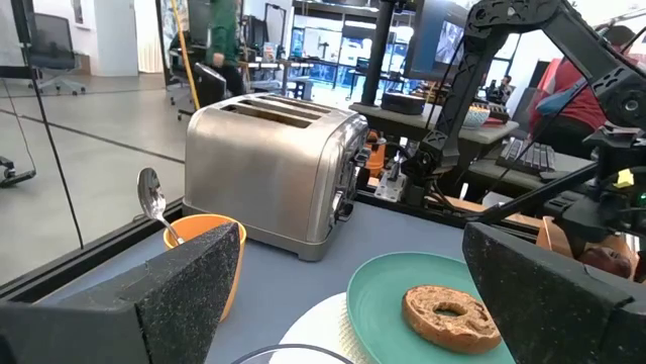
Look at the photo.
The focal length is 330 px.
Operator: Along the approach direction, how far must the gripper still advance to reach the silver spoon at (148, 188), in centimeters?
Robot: Estimated 19.2 cm.
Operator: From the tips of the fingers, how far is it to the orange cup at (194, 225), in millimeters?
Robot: Close to 294 mm.
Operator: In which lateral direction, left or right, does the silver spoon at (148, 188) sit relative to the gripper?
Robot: Confirmed: left.
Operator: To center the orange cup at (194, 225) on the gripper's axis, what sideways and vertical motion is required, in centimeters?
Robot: The sideways and vertical offset from the gripper's axis to the orange cup at (194, 225) is 15.5 cm left and 10.9 cm down.
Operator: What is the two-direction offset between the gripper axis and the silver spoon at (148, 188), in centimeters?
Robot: Move the gripper 17.9 cm left and 5.3 cm down.
